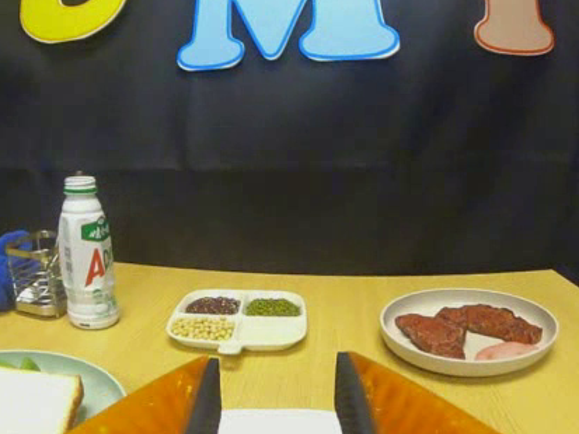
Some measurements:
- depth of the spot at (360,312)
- ~58.7cm
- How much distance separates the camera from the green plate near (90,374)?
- ~36.7cm
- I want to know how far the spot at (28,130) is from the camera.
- ~79.3cm
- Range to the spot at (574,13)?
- ~56.3cm
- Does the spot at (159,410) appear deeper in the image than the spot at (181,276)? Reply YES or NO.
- NO
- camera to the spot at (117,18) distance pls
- ~72.2cm
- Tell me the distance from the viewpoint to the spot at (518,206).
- ~66.7cm
